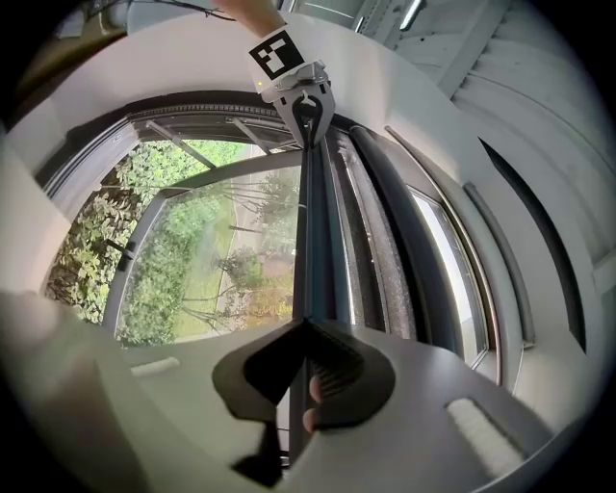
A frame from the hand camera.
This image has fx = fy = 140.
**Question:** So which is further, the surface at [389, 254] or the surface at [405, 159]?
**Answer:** the surface at [405, 159]

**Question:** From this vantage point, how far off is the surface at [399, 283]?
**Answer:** That's 15 cm.

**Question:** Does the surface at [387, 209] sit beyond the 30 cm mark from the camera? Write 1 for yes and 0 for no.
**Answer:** 0

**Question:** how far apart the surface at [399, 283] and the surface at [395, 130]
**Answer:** Looks like 49 cm.

